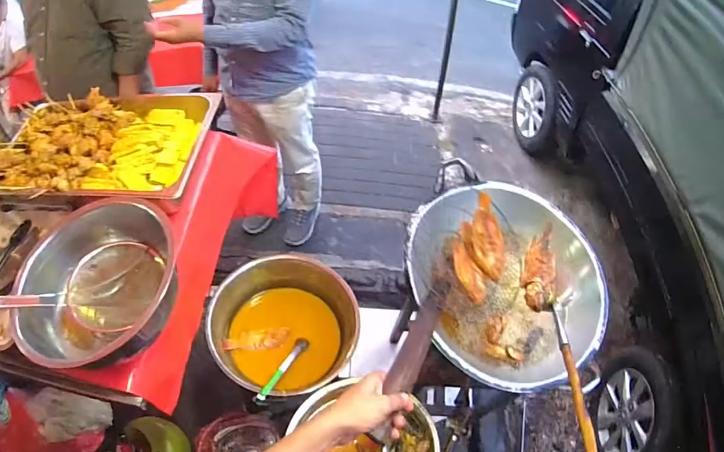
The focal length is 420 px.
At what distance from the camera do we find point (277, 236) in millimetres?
1884

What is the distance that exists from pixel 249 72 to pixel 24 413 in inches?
47.27

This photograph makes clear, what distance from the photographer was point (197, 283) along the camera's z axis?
789 millimetres

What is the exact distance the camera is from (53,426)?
73.7 centimetres

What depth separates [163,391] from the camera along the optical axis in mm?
640

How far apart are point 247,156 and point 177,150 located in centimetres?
18.8

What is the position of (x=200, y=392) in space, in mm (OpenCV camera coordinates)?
(-559, 590, 1337)

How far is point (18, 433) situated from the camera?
0.717 meters

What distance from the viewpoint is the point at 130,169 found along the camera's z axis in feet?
2.452

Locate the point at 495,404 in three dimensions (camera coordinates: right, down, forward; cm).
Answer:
(53.8, 64.0, 145.4)

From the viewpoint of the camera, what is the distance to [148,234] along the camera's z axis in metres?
0.715

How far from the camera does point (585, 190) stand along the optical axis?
7.757 feet

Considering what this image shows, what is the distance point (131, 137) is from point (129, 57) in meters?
0.521

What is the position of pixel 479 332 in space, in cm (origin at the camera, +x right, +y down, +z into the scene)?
(27.4, 22.8, 91.1)

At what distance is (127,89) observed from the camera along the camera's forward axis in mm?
1144

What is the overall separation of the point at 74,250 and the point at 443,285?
73.0 centimetres

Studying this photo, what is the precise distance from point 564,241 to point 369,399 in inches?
31.05
